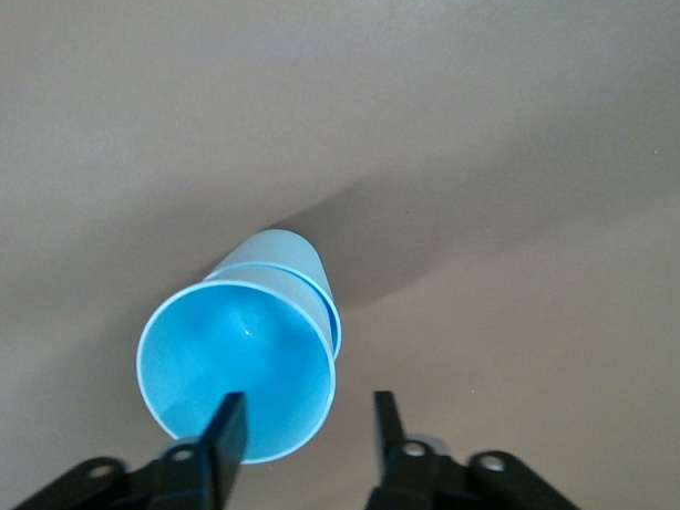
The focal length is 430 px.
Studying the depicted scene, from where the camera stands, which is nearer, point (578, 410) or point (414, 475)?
point (414, 475)

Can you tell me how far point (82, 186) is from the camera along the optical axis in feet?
0.839

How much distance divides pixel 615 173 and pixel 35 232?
362 millimetres

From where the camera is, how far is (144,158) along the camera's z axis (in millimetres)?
252

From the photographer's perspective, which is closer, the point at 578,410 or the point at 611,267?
the point at 611,267

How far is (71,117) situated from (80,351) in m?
0.157

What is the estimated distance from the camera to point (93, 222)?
0.264 m

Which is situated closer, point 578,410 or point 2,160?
point 2,160

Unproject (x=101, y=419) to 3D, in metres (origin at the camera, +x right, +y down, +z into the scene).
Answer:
(-0.177, 0.122, 0.315)

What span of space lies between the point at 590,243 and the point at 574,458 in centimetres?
18.2

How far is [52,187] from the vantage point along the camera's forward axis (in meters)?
0.255

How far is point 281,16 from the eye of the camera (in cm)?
22.8

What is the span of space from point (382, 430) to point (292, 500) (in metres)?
0.268

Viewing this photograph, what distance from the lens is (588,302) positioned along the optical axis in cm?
29.4

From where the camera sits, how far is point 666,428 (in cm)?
33.3

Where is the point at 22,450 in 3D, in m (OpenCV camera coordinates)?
(-0.238, 0.147, 0.317)

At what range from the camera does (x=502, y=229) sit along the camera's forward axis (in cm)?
27.4

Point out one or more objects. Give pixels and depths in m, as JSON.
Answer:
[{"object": "inner cup", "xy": [247, 363], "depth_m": 0.237}]
